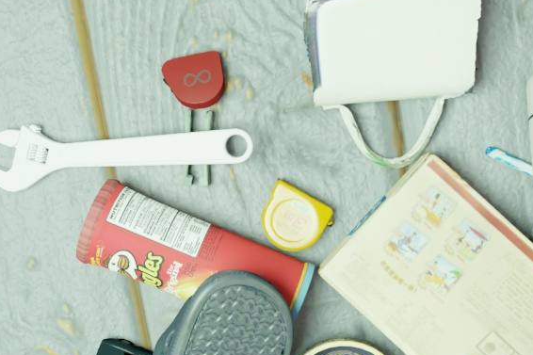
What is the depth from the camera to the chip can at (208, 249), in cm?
82.9
